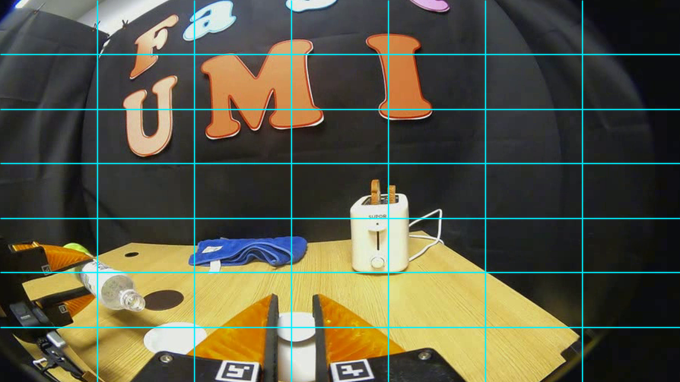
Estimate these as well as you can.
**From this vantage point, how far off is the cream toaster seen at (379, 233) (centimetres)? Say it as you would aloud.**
forty-four centimetres

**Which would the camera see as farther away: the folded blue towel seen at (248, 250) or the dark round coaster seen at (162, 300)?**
the folded blue towel

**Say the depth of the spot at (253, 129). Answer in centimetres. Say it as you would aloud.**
sixty-two centimetres

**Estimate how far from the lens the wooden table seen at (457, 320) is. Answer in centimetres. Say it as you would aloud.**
twenty-six centimetres

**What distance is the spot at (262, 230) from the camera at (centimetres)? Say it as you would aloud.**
sixty-seven centimetres

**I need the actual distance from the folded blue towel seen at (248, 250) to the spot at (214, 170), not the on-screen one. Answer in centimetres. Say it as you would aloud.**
twenty-nine centimetres

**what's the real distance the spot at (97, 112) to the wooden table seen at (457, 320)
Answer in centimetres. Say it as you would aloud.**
one hundred forty-six centimetres

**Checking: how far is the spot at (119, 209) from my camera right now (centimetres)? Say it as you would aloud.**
sixty-six centimetres

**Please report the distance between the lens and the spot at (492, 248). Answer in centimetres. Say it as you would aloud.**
fifty-nine centimetres

